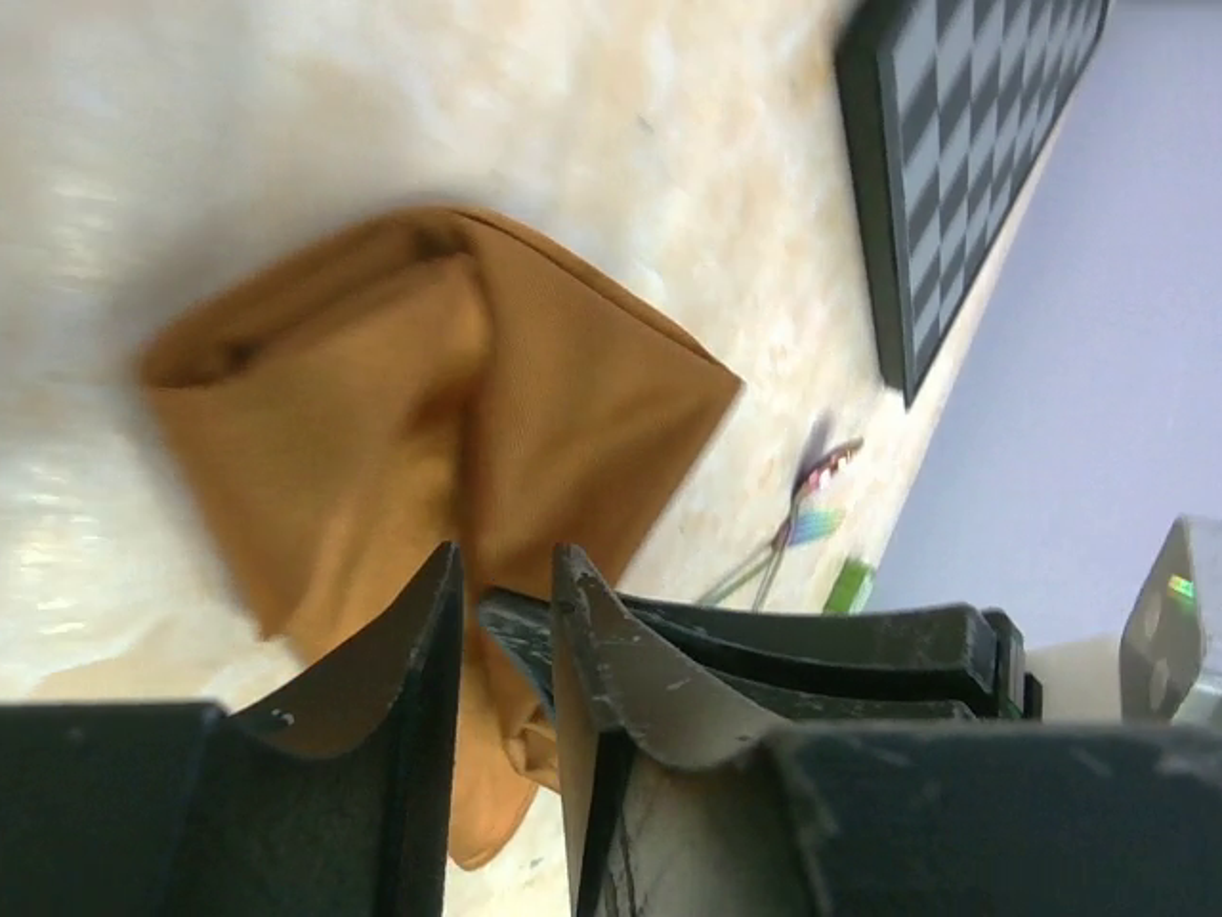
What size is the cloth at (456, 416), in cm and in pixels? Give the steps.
Actual size ≈ 12.0 cm
Edge pixels: (213, 535), (661, 316)
Size in pixels = √((661 − 213)² + (535 − 316)²) = 499 px
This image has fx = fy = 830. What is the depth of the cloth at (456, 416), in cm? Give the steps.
Depth = focal length × actual size ÷ size in pixels = 830 × 12.0 ÷ 499 = 20.0 cm
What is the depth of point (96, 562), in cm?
15.9
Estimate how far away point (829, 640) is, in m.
0.199
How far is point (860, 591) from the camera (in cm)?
68.7
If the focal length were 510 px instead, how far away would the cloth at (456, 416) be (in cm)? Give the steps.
Depth = focal length × actual size ÷ size in pixels = 510 × 12.0 ÷ 499 = 12.3 cm
